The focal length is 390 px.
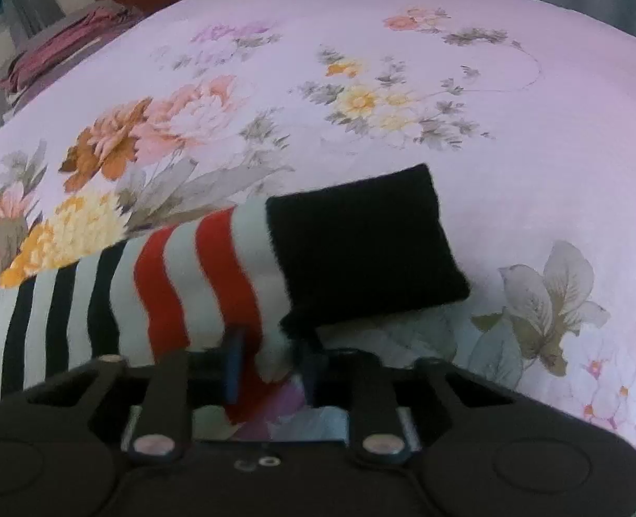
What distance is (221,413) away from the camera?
144mm

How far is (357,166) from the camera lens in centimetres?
21.4

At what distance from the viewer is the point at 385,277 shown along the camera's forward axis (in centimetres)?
15.2

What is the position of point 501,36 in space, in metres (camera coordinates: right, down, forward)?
(0.170, -0.193, 0.278)

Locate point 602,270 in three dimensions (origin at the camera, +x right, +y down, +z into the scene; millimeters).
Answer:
(135, 7, 147)

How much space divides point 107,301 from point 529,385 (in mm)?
193

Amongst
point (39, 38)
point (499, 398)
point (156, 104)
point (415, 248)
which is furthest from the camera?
point (39, 38)

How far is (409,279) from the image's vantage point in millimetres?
151

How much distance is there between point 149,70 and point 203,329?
0.325m

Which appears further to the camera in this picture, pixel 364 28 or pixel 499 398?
pixel 364 28

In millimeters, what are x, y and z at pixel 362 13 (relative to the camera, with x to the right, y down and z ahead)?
(52, -246, 337)

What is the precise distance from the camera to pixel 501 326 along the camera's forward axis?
0.145 metres

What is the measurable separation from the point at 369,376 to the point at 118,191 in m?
0.228

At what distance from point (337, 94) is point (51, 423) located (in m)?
0.260

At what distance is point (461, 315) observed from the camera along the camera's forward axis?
0.152m

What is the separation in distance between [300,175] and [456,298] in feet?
0.372

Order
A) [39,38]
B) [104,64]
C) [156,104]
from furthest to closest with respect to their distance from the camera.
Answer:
[39,38] > [104,64] > [156,104]

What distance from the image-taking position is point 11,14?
3.404ft

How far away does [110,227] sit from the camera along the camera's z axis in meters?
0.221

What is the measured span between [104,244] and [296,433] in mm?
163

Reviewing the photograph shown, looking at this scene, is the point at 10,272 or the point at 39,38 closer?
the point at 10,272

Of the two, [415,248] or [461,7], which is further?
[461,7]

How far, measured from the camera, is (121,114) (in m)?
0.306
